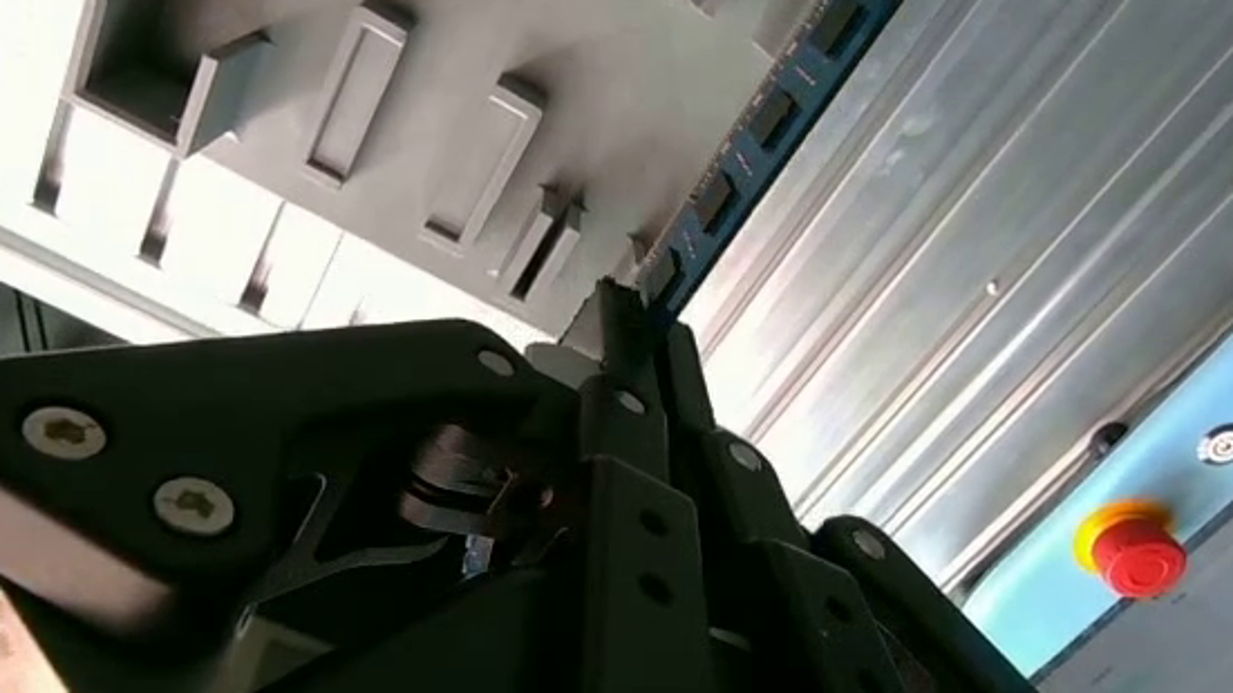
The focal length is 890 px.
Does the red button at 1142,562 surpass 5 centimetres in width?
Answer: No
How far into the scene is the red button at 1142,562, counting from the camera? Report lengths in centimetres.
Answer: 32.2 centimetres
